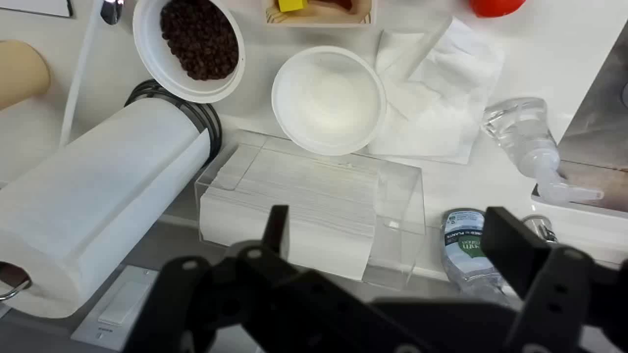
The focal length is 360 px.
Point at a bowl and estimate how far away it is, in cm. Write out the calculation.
Location: (327, 88)
Edges: (303, 50), (354, 151)
Apparent span = sqrt((354 - 303)**2 + (151 - 50)**2) = 113 px
Real span ~ 15.7 cm
Depth = focal length * real span / apparent span = 360 * 15.7 / 113 = 50.0 cm
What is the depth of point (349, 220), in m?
0.487
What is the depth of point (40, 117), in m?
0.658
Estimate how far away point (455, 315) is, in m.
0.091
